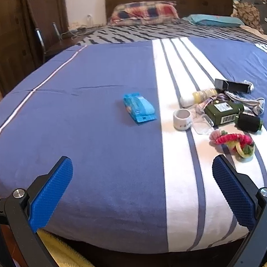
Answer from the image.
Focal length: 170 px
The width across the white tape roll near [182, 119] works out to thirty-three millimetres.
